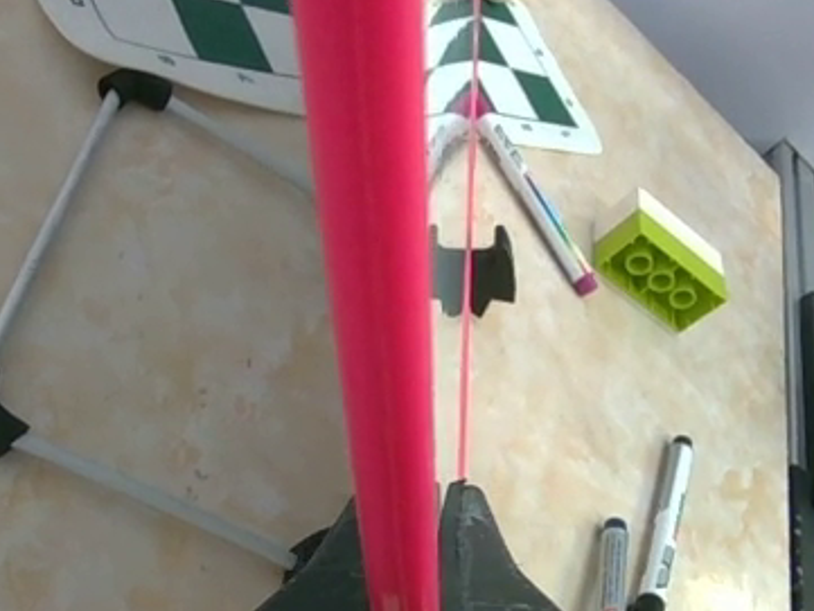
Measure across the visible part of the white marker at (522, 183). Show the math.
Physical size ~ 10.0 cm
Endpoints: (480, 116), (590, 289)
Size in pixels = sqrt((590 - 480)**2 + (289 - 116)**2) = 205 px
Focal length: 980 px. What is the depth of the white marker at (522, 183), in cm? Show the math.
Distance from the camera = focal length * physical size / size in pixels = 980 * 10.0 / 205 = 47.8 cm
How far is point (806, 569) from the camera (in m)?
0.468
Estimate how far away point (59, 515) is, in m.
0.241
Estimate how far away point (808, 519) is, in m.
0.496
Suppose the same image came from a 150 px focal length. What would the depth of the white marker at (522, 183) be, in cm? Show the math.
Distance from the camera = focal length * physical size / size in pixels = 150 * 10.0 / 205 = 7.3 cm
